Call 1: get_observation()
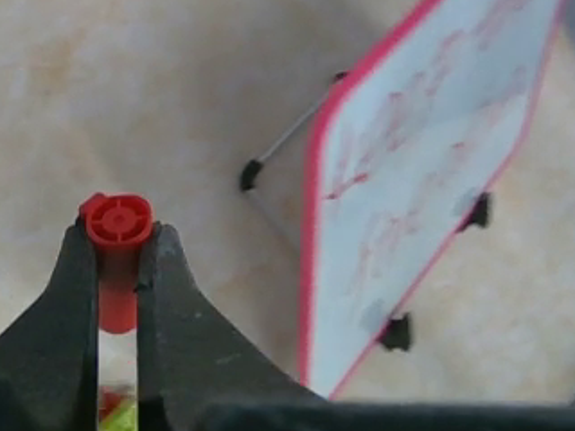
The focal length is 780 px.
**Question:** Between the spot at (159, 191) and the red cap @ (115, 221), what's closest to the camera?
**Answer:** the red cap @ (115, 221)

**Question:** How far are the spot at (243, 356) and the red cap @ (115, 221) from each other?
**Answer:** 0.055 m

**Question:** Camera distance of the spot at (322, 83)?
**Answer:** 0.647 m

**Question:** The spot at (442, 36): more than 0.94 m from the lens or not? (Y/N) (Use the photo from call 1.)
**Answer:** N

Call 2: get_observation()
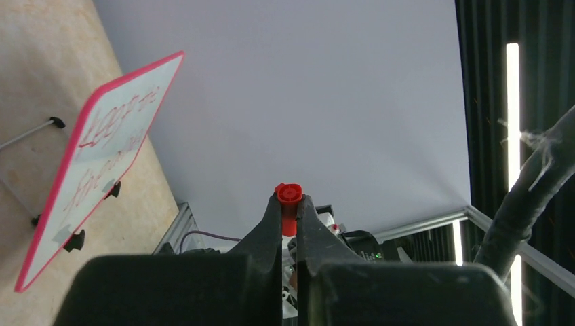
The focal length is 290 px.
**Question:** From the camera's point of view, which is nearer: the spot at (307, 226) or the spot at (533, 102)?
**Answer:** the spot at (307, 226)

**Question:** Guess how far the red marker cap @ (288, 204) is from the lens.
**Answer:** 0.128 m

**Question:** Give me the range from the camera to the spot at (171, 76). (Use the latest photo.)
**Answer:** 0.534 m

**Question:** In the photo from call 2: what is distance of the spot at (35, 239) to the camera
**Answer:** 0.298 m

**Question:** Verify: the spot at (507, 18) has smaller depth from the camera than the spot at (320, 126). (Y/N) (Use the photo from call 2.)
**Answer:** N

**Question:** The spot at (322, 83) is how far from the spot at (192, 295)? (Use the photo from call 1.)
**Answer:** 0.555 m

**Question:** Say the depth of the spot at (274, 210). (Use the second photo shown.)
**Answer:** 0.117 m

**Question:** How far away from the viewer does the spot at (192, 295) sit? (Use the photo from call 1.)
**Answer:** 0.106 m

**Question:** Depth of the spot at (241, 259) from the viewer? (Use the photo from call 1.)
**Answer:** 0.567 m

